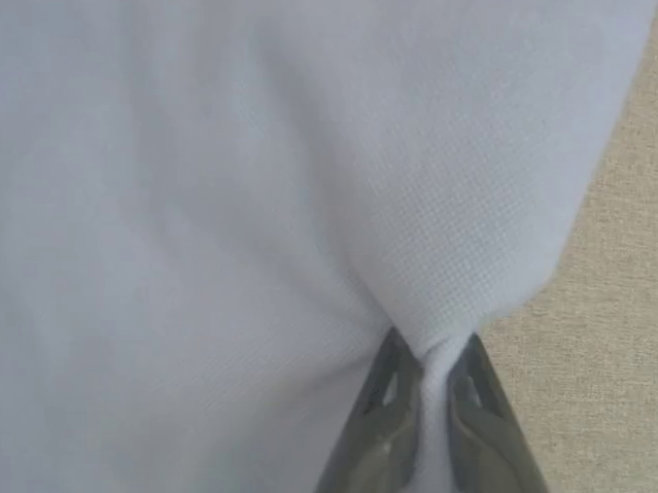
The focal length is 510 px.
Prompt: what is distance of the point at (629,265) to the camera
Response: It's 0.20 m away.

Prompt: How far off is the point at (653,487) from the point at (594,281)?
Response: Just about 0.10 m.

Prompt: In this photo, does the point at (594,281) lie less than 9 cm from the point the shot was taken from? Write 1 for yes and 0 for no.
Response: 0

